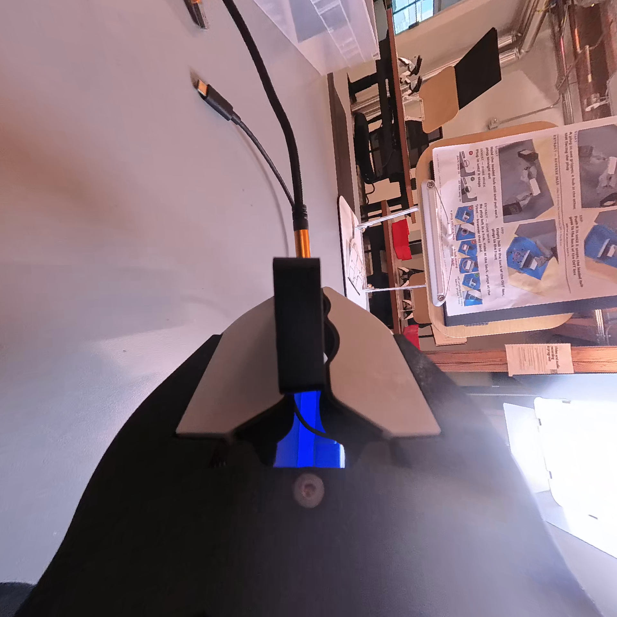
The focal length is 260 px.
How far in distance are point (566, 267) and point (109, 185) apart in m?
0.61

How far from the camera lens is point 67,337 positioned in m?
0.10

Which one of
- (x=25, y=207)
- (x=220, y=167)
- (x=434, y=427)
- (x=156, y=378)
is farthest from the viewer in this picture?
(x=220, y=167)

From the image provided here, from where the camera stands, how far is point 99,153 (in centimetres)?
12.2

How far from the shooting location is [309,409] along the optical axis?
254mm

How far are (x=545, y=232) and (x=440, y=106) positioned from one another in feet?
6.21

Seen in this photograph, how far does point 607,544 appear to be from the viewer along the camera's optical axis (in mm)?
399

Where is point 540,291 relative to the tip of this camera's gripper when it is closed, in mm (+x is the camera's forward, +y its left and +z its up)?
(293, -392, 20)

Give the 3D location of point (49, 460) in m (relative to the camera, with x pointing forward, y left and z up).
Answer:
(0.096, 0.096, -0.056)

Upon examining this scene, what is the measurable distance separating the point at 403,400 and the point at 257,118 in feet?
0.95

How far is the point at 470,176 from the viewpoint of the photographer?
43.3 cm

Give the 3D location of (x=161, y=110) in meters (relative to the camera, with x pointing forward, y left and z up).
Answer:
(0.155, 0.088, 0.118)

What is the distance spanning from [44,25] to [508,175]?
1.817ft

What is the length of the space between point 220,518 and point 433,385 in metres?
0.06

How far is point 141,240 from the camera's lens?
0.14 meters

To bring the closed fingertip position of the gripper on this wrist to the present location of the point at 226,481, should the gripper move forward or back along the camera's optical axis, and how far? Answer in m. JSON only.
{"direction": "back", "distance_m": 0.094}

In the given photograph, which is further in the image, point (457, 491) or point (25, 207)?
point (25, 207)

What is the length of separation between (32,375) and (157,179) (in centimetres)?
11.3

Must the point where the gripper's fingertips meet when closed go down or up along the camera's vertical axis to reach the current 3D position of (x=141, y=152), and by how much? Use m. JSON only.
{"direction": "up", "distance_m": 0.076}

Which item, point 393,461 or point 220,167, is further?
point 220,167

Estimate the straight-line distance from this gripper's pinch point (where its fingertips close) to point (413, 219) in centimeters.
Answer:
234.5

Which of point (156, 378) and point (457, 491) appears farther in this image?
point (156, 378)

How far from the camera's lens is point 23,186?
3.81 inches

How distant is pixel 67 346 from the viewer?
10.4cm

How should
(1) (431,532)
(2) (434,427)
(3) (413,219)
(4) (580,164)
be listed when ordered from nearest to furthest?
(1) (431,532)
(2) (434,427)
(4) (580,164)
(3) (413,219)

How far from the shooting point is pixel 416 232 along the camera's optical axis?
409.3cm

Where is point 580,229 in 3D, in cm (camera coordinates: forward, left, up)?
(42.4, -44.5, 12.9)
